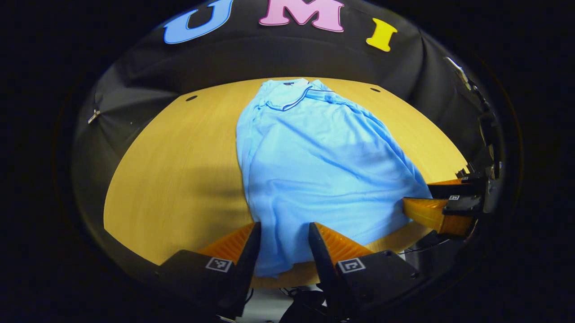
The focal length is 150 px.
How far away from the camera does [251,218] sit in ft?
0.485

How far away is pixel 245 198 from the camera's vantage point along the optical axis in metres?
0.164

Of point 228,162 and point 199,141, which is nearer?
point 228,162

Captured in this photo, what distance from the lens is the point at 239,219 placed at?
147 mm

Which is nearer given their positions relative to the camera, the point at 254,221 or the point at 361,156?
the point at 254,221

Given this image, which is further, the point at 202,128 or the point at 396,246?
the point at 202,128

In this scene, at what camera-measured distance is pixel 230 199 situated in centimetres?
16.3

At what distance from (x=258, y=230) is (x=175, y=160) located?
21.3 centimetres

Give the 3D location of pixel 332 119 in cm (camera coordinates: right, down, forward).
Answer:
(8.9, -10.8, 28.4)

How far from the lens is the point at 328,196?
0.166m

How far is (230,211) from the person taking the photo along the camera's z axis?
0.499 feet

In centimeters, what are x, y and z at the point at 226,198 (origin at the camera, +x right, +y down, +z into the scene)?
(-7.9, 4.8, 16.4)

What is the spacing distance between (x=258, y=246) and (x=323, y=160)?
0.512ft

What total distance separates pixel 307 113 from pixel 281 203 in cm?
22.9

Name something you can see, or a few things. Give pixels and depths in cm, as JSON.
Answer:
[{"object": "light wood-grain worktop", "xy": [179, 170], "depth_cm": 19.0}]

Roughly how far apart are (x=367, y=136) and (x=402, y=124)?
202 millimetres

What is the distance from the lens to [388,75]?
0.527 m

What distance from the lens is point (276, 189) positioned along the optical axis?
0.556 ft
